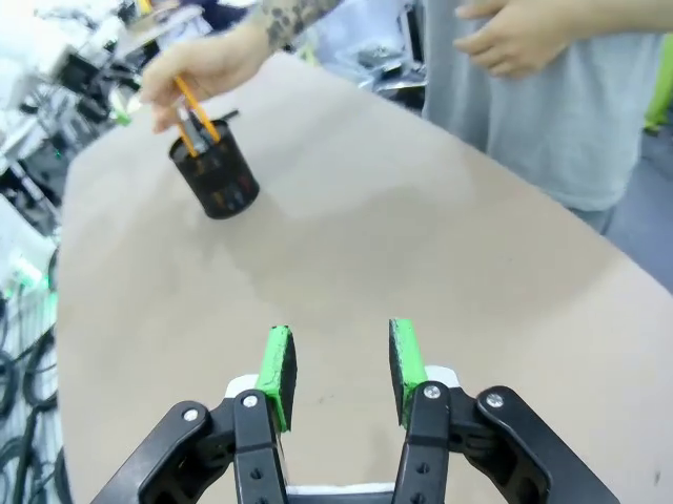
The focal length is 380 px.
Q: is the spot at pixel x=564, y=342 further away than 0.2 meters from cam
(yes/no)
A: Yes
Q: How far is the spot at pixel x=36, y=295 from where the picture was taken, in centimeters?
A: 71.3 centimeters
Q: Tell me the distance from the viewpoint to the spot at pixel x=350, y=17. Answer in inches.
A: 123.9 inches
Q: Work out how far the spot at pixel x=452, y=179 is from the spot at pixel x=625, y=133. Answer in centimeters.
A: 22.8 centimeters
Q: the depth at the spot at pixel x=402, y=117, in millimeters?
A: 506 millimeters
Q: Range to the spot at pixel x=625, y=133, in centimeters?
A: 34.1 centimeters
